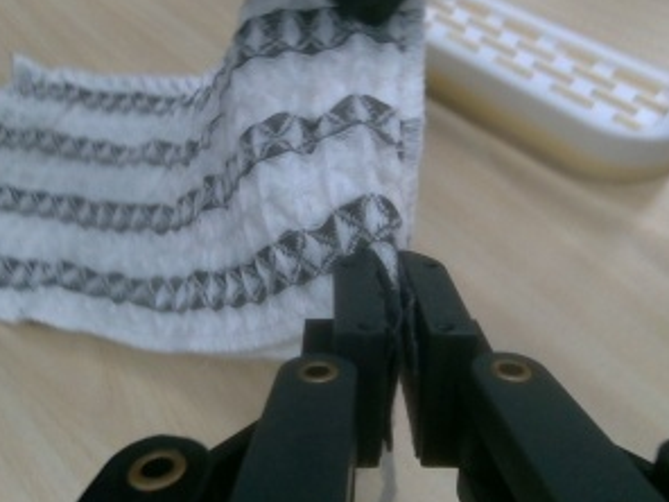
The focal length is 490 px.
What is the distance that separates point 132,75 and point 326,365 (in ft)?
0.86

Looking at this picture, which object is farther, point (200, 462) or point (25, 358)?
point (25, 358)

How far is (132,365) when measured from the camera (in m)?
0.17

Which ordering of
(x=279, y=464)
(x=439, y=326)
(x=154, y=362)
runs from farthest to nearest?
(x=154, y=362)
(x=439, y=326)
(x=279, y=464)

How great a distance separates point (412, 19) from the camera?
0.12 m

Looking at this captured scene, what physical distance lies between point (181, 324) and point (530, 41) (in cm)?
21.3

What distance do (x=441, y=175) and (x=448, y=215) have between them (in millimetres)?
23

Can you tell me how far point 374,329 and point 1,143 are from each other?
10.06 inches

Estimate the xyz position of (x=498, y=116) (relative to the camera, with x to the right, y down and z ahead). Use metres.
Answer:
(0.075, -0.061, 0.224)

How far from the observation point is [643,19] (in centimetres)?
27.0

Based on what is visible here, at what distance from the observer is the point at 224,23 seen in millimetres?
298

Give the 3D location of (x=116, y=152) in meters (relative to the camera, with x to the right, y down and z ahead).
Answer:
(-0.104, -0.047, 0.234)

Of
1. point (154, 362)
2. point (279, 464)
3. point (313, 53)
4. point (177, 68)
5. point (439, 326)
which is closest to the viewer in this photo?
point (279, 464)

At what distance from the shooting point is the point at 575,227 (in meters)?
0.20

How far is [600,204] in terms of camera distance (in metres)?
0.20

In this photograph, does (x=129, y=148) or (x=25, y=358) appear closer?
(x=25, y=358)

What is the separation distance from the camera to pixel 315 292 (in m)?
0.10

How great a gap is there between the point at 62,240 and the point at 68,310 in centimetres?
3.7

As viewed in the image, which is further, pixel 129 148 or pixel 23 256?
pixel 129 148

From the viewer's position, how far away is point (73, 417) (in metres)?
0.17

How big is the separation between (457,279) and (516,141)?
0.08 meters

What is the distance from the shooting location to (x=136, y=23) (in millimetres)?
306

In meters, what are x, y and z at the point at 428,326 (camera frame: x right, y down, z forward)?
(0.014, 0.011, 0.073)
